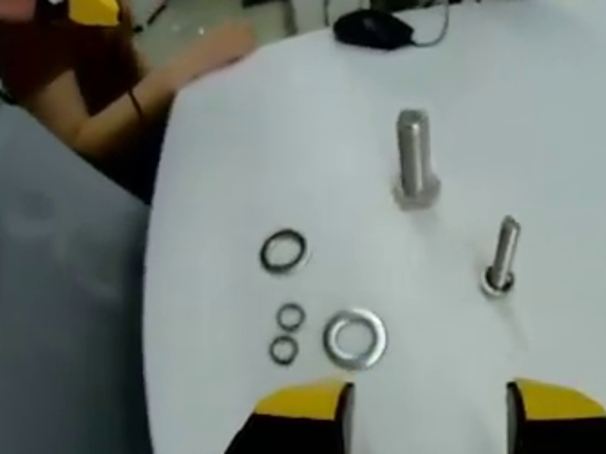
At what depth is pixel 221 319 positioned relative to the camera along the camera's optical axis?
24.1 cm

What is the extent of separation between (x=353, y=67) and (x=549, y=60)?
0.228 meters

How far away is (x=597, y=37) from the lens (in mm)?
360

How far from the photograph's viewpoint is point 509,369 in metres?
0.168

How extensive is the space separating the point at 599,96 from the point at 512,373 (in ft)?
0.987

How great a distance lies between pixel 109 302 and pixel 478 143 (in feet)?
1.073

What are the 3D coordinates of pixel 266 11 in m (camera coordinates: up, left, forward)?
(1.957, 0.455, 3.178)

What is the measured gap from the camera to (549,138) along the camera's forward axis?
26.1cm

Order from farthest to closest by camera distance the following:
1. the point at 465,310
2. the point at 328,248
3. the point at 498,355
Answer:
the point at 328,248, the point at 465,310, the point at 498,355

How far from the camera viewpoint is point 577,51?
34.1 cm

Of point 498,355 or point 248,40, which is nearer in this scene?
point 498,355

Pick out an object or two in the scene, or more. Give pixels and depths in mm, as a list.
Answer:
- large bolt (415, 158): 225 mm
- small bolt (501, 255): 171 mm

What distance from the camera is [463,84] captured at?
33.7cm

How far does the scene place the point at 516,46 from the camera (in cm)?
37.0

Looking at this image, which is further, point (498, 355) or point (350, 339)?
point (350, 339)

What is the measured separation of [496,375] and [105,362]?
0.874 feet

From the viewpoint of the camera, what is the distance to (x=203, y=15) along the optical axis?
3.724m

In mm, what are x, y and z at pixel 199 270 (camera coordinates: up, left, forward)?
(-31, 76, 272)
